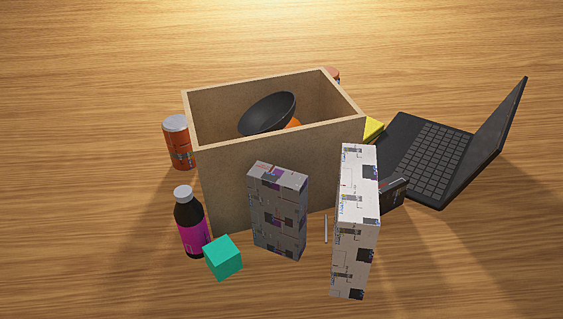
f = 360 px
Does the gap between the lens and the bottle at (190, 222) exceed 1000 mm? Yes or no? no
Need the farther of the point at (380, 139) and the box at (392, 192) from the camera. The point at (380, 139) is the farther one.
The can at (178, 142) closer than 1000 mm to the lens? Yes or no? yes
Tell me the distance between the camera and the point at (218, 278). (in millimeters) 628 mm from the camera.
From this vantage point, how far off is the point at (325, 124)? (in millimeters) That's 614 mm.
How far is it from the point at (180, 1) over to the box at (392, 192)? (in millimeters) My estimate is 1578 mm.
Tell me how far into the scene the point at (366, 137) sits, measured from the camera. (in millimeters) The point at (366, 137) sits about 899 mm away.
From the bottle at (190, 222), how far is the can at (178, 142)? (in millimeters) They're about 251 mm apart.
